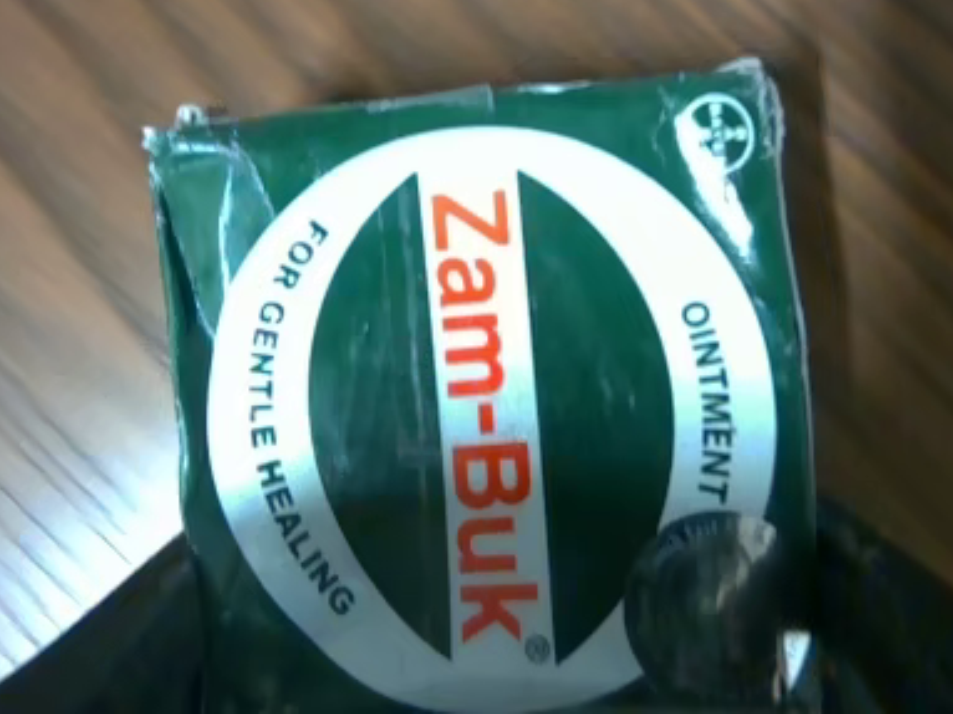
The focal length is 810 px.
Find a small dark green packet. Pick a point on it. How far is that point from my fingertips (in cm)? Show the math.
Where the fingertips would meet: pixel (488, 559), depth ≈ 9.5 cm
Small dark green packet: pixel (488, 344), depth ≈ 7.4 cm
Ahead = object depth − fingertip depth = 7.4 − 9.5 = -2.1 cm
Right of the fingertips ≈ 0.0 cm
Down from the fingertips ≈ -2.7 cm
Straight-line distance = √(ahead² + right² + down²) = √((-2.1)² + 0.0² + (-2.7)²) = 3.4 cm
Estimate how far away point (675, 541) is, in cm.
7.2
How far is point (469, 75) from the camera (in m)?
0.104
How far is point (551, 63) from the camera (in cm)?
10.3
